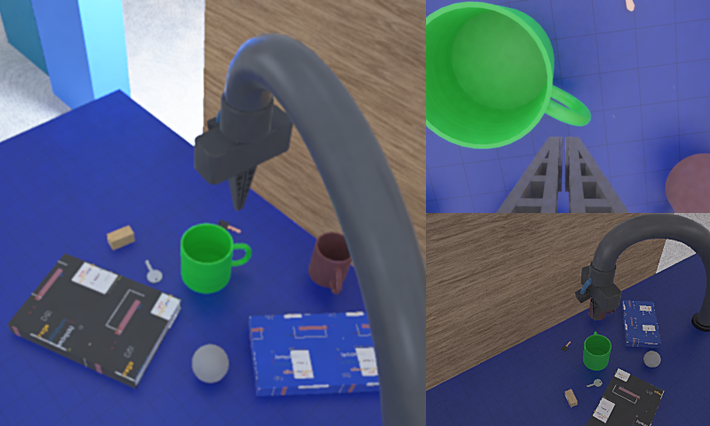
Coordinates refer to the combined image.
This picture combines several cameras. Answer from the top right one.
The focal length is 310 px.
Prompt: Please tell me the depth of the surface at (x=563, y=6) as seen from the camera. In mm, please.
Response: About 264mm from the camera.

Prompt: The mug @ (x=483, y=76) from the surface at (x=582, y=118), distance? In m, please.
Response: Somewhere around 0.106m.

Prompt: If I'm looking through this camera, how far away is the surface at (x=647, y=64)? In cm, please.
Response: About 27.9cm from the camera.

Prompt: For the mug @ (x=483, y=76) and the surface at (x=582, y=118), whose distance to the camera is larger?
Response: Looks like the mug @ (x=483, y=76).

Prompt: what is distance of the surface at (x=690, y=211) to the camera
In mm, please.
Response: It's 256mm away.

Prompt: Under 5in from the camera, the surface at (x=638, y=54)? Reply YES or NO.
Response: NO.

